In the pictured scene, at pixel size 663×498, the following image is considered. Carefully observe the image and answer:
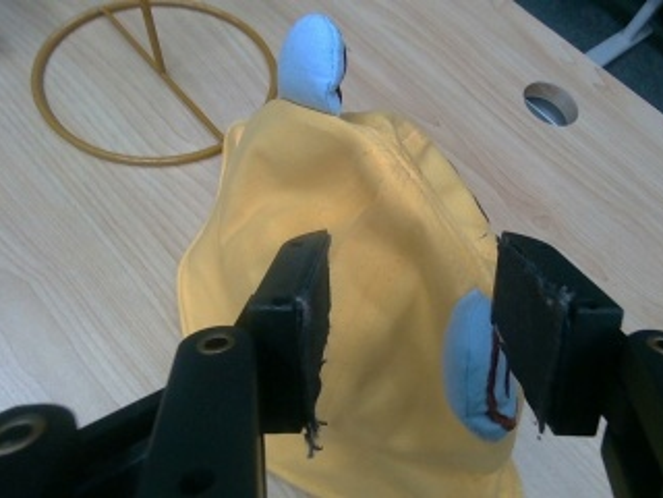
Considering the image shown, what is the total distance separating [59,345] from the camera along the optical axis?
0.786 ft

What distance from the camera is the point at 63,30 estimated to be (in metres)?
0.336

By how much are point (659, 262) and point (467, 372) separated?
0.277m

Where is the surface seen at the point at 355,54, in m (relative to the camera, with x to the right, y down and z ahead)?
(0.020, -0.157, 0.364)

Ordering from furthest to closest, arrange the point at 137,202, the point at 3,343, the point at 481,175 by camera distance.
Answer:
the point at 481,175 > the point at 137,202 > the point at 3,343

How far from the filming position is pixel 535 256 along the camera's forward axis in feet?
0.281

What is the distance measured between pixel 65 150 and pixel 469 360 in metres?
0.281

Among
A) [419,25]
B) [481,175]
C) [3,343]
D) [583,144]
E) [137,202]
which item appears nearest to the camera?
[3,343]

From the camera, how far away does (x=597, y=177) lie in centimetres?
33.7

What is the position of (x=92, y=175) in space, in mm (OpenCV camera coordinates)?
(-145, -45, 286)

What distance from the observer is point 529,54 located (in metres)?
0.394

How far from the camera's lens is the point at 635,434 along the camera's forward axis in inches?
2.46

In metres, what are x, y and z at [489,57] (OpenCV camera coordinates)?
(0.140, -0.169, 0.385)

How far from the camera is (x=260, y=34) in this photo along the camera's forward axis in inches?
14.21

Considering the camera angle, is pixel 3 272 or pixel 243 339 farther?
pixel 3 272

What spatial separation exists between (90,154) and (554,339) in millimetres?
299

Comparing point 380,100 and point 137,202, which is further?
point 380,100

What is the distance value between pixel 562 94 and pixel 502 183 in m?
0.129

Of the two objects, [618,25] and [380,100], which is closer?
[380,100]

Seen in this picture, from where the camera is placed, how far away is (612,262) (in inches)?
11.89

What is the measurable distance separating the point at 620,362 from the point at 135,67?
35.3 centimetres

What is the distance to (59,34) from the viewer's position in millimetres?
333

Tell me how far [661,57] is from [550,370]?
6.013 ft
